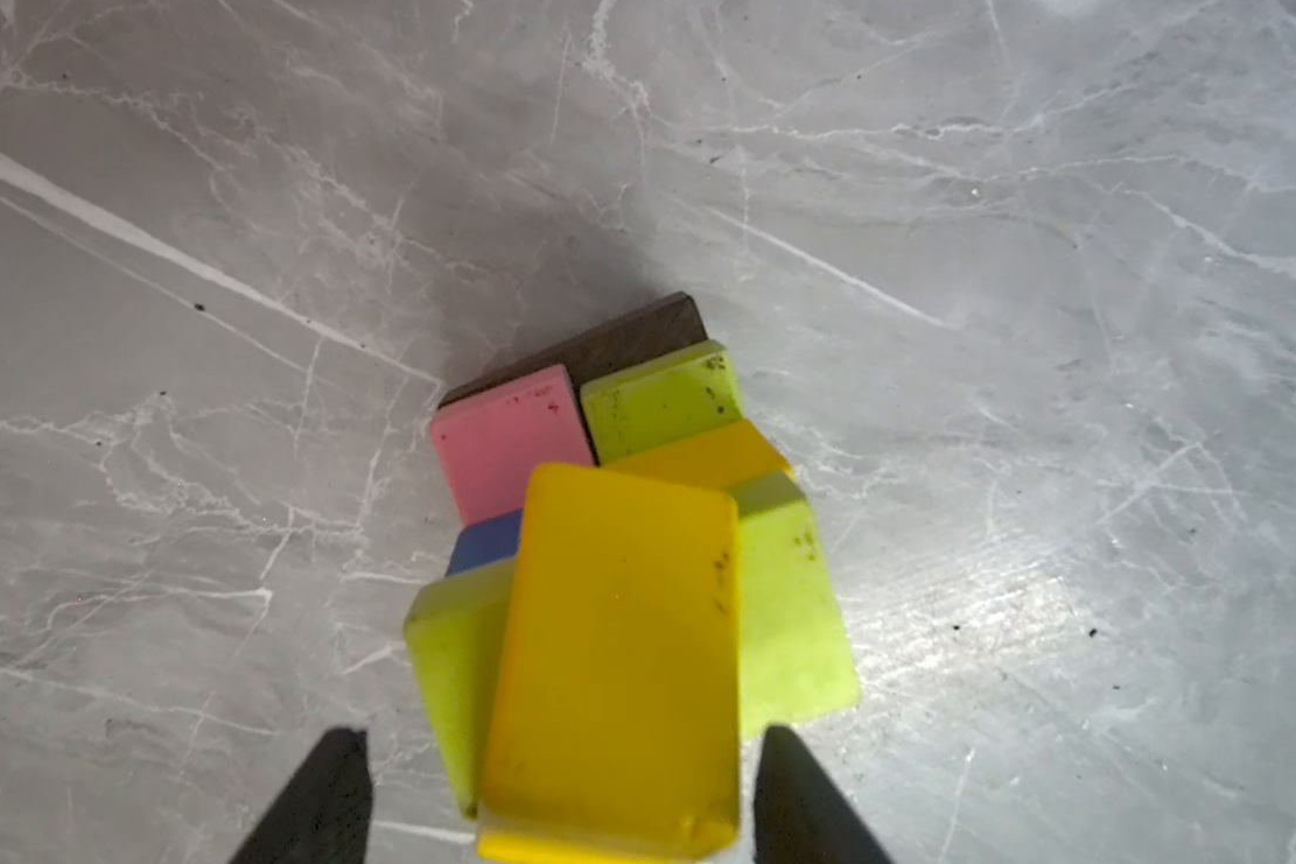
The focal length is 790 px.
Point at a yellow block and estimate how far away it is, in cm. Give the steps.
Pixel: (608, 779)
Endpoints: (501, 657), (736, 695)
Span in pixels = √((736 − 501)² + (695 − 657)²) = 238 px
Real span ≈ 2.7 cm
Distance = focal length × real span ÷ span in pixels = 790 × 2.7 ÷ 238 = 9.0 cm
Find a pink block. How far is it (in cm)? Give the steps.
Pixel: (508, 429)
Endpoints: (445, 471), (581, 421)
Span in pixels = √((581 − 445)² + (471 − 421)²) = 145 px
Real span ≈ 2.8 cm
Distance = focal length × real span ÷ span in pixels = 790 × 2.8 ÷ 145 = 15.3 cm
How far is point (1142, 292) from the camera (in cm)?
19.6
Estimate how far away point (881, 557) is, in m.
0.204
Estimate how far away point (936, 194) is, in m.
0.193
